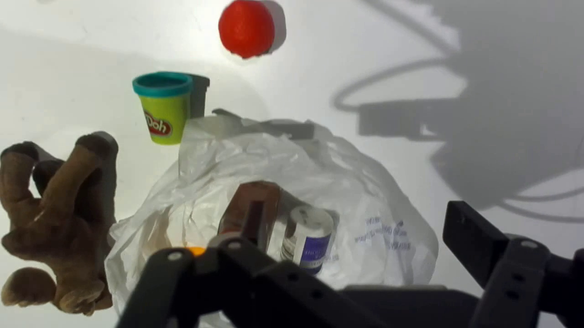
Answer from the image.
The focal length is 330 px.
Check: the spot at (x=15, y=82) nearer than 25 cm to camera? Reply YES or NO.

NO.

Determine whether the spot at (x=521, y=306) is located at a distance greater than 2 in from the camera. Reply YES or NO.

YES.

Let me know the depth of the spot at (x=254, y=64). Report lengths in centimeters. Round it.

It's about 31 cm away.

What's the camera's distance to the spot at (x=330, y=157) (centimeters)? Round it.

Depth: 30 cm.

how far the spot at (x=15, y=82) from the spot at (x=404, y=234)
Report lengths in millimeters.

My estimate is 412 mm.

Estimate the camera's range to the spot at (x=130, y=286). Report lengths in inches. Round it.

Close to 15 in.

